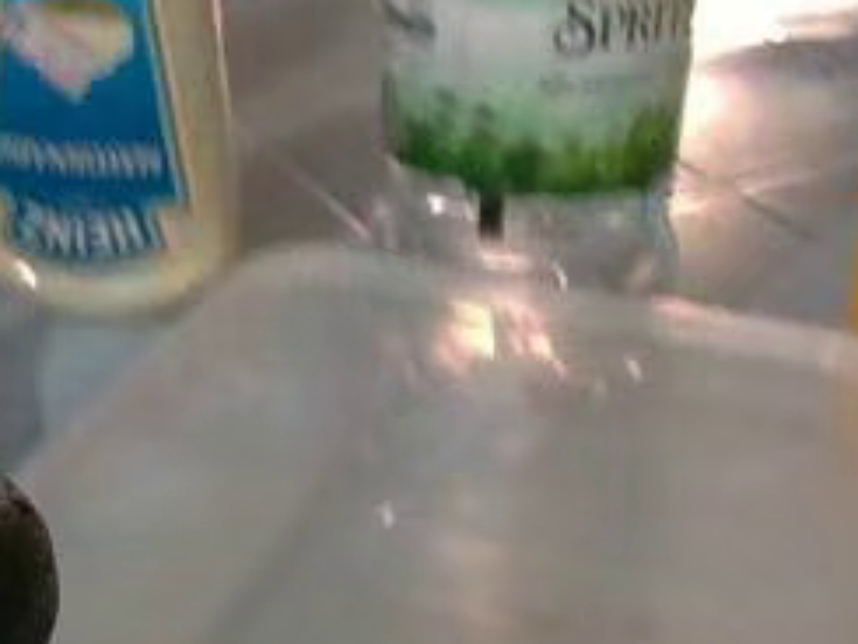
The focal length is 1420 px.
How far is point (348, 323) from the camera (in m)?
0.30
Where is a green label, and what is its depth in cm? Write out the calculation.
Position in the image: (537, 50)
Endpoints: (390, 63), (688, 63)
Apparent size = 688 - 390 = 298 px
True size ~ 5.8 cm
Depth = focal length * true size / apparent size = 1420 * 5.8 / 298 = 27.6 cm
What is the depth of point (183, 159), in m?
0.32
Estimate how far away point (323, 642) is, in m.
0.23
